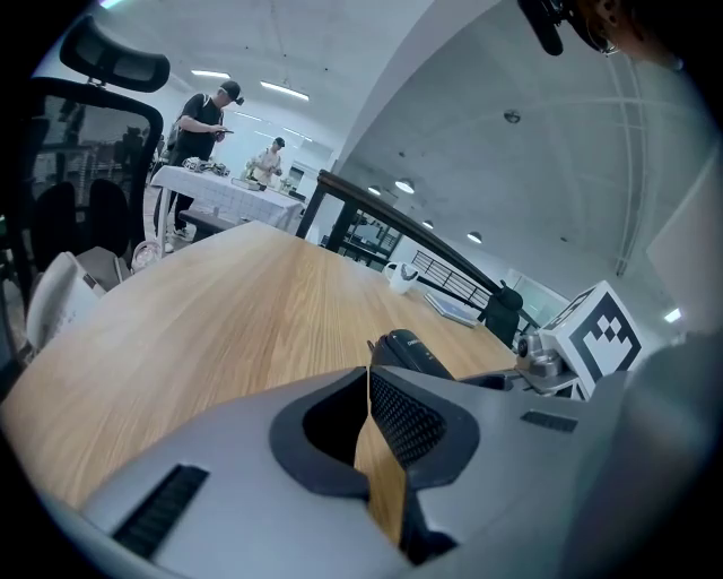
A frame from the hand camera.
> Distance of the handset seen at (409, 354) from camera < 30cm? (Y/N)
Y.
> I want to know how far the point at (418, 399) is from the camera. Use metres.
Approximately 0.063m.
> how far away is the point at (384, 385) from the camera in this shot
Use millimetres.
Approximately 85mm.
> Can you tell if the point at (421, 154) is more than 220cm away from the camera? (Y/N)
Y.
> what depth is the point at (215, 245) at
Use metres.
Approximately 0.249m.
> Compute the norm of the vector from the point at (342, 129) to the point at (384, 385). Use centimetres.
Approximately 536.9cm.
